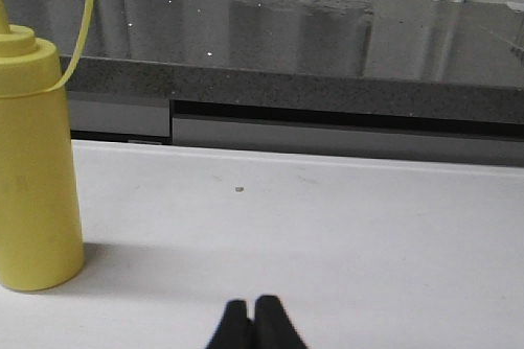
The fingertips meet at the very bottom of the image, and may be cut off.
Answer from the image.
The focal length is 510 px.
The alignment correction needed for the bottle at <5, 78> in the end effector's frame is 14.2 centimetres left and 3.1 centimetres up.
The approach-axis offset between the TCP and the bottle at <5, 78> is 19.5 centimetres.
